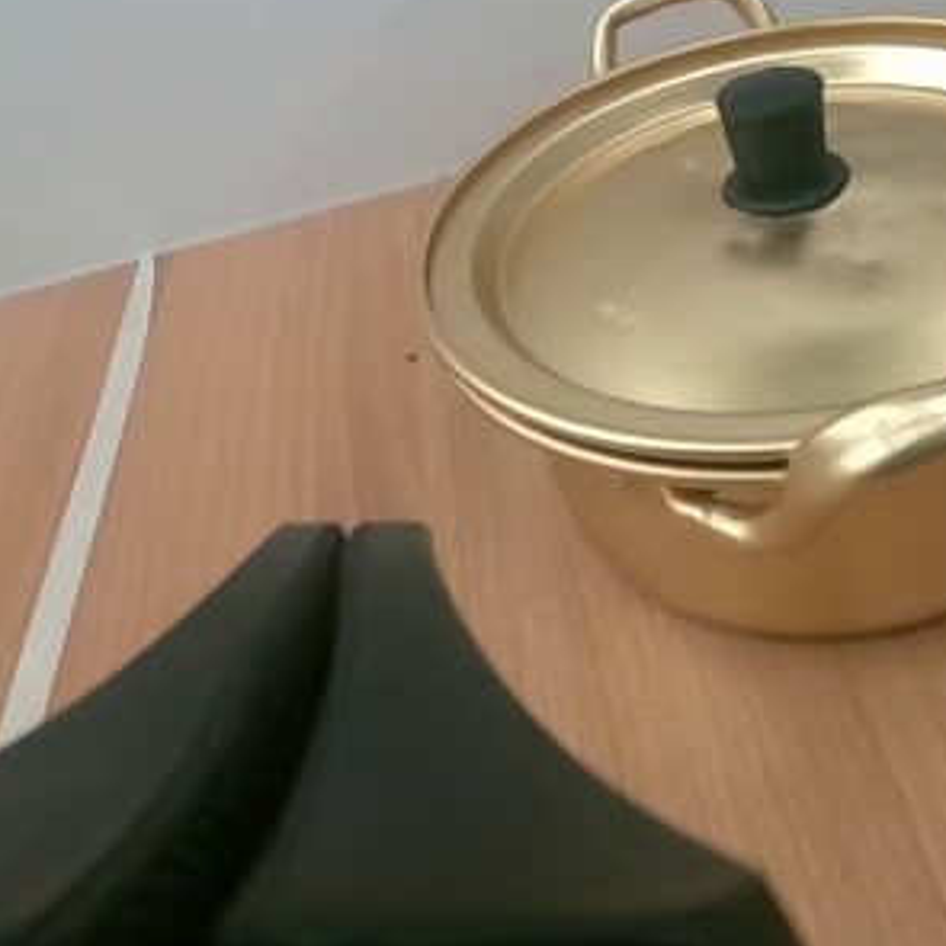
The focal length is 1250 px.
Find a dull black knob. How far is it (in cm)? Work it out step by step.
Location: (784, 142)
Edges: (777, 68), (788, 218)
Span in pixels = sqrt((788 - 777)**2 + (218 - 68)**2) = 150 px
True span ~ 3.2 cm
Distance = focal length * true span / span in pixels = 1250 * 3.2 / 150 = 26.7 cm
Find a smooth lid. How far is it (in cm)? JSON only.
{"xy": [931, 232], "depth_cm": 25.3}
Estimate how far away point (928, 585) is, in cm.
24.9
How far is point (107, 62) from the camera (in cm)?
45.4
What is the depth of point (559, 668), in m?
0.280
